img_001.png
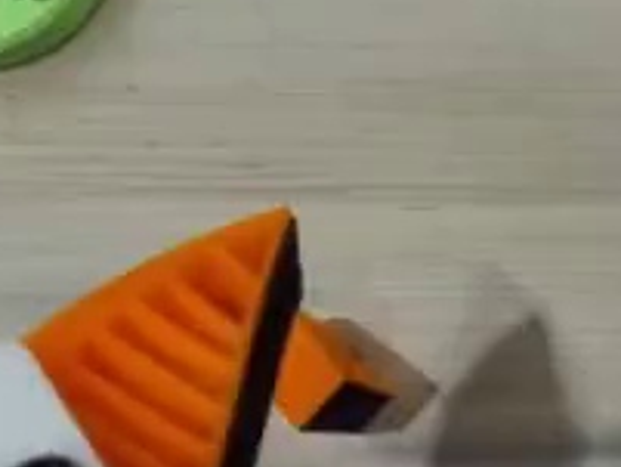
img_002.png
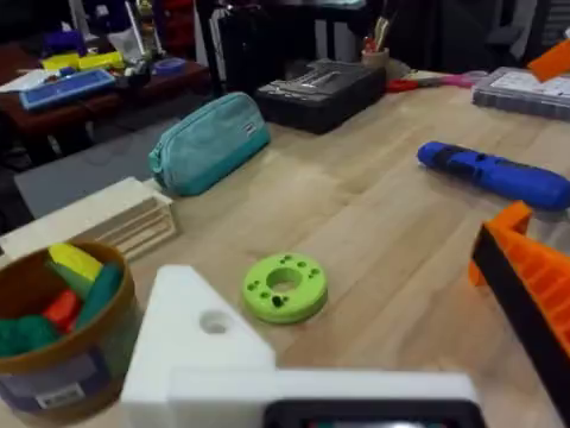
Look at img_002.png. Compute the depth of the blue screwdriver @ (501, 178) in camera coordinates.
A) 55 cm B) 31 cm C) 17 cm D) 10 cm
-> A)
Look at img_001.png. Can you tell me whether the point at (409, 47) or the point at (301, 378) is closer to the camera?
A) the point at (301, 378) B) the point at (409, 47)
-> A)
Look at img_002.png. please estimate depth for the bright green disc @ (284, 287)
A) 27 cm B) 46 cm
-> B)
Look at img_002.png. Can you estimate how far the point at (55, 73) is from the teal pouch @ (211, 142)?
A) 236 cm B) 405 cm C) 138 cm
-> C)
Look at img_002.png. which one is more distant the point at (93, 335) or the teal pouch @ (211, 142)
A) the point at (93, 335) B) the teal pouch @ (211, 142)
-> B)
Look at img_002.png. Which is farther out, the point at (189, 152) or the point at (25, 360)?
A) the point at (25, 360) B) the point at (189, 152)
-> B)
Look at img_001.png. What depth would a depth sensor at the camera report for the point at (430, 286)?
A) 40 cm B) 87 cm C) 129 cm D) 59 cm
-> A)
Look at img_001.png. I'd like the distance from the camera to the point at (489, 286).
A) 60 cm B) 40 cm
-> B)
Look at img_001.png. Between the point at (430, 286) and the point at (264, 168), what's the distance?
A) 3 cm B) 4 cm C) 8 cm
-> C)
